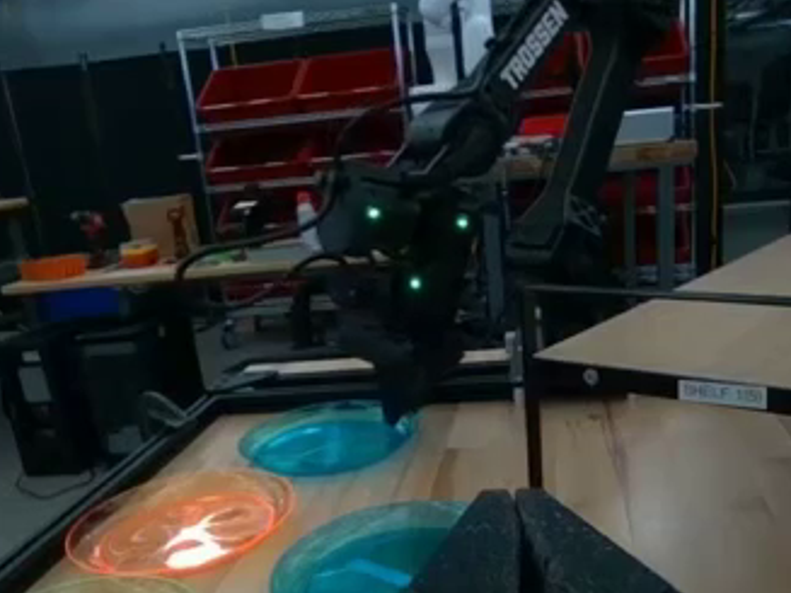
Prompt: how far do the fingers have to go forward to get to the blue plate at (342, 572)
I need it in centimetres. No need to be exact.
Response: 32

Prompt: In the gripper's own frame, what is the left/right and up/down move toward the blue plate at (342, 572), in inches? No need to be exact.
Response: left: 3; down: 8

